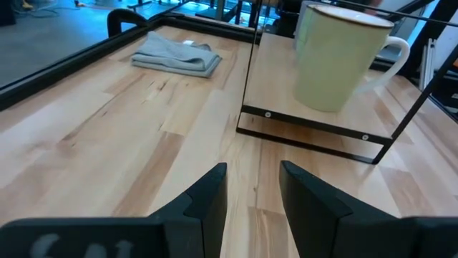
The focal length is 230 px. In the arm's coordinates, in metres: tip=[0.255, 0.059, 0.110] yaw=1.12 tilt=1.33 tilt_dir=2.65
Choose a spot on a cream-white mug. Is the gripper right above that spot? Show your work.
Cream-white mug: at (340, 57)
Spot straight below the gripper: below the picture
Gap right in the picture ~ 0.117 m
Gap up in the picture ~ 0.196 m
Picture right, in the arm's axes = (cos(yaw), sin(yaw)) = (cos(1.12), sin(1.12)) = (0.436, 0.900)
Picture up, in the arm's axes = (-sin(yaw), cos(yaw)) = (-0.900, 0.436)
Move = gap right * picture right + gap up * picture up = 0.117 * (0.436, 0.900) + 0.196 * (-0.900, 0.436) = (-0.125, 0.191) m
Target = tip + move = (0.255, 0.059) + (-0.125, 0.191) = (0.130, 0.250) m
Distance to move = sqrt((-0.125)**2 + 0.191**2) = 0.228 m
Lined up (within 0.02 m)? 0.228 >= 0.02, so no
